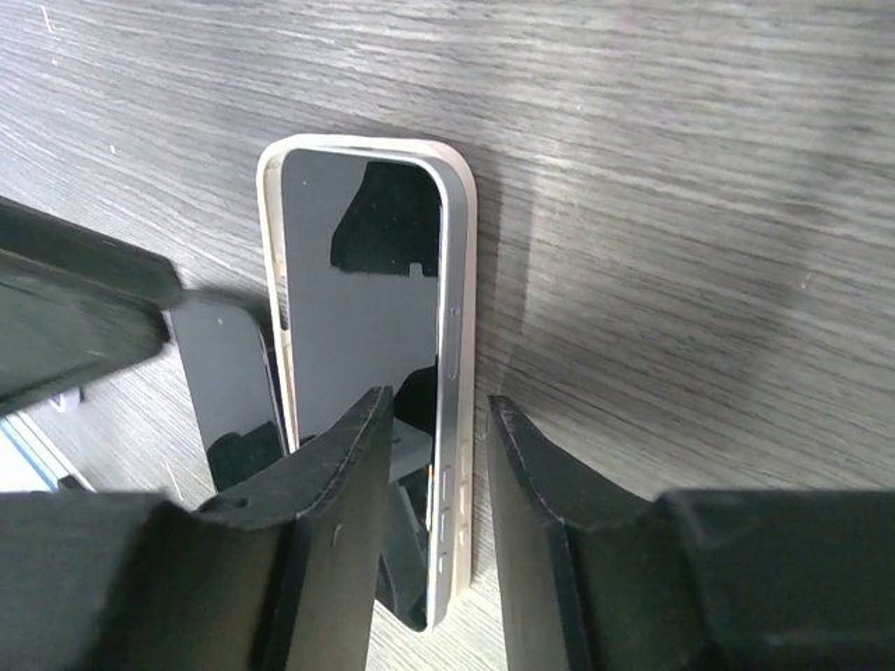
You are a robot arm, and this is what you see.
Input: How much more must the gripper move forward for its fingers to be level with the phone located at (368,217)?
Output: 3.1 cm
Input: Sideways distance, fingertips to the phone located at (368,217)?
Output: 1.8 cm to the left
